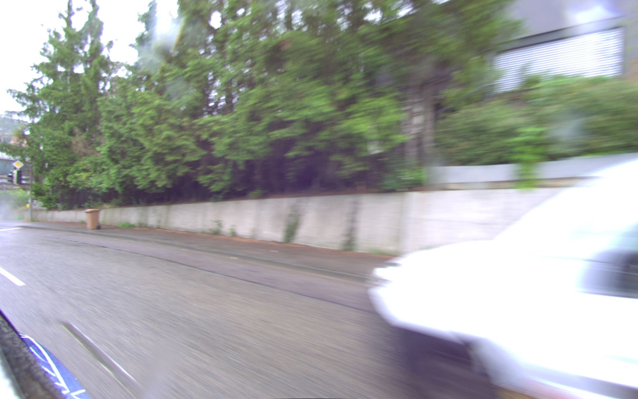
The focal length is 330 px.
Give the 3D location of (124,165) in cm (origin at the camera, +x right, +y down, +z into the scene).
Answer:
(-836, -143, 1458)

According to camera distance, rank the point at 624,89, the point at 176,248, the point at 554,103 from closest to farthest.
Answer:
1. the point at 624,89
2. the point at 554,103
3. the point at 176,248

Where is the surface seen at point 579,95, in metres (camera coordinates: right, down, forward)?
(4.63, -1.74, 5.78)

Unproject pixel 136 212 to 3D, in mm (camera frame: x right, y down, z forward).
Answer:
(-8613, 694, 16086)

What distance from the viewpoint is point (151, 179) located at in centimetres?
1325

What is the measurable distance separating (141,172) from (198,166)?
2898mm

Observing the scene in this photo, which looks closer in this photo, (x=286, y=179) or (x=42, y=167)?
(x=286, y=179)

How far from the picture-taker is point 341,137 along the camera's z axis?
693cm

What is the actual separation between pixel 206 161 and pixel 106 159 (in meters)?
7.83

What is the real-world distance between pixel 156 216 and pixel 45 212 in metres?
11.9

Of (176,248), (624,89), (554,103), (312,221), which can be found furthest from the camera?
(176,248)

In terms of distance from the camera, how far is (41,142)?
721 inches

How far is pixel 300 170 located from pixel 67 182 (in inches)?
641

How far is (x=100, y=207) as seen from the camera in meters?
18.8

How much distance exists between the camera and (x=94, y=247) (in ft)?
36.3

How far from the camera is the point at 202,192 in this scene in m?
13.4

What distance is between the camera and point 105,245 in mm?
11266

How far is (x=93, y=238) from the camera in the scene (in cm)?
1341

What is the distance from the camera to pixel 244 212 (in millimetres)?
11396

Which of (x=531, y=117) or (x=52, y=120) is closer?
(x=531, y=117)

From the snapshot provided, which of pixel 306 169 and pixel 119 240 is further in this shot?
pixel 119 240

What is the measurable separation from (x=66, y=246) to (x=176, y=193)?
4.81m

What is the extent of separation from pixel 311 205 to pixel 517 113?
5.36 metres
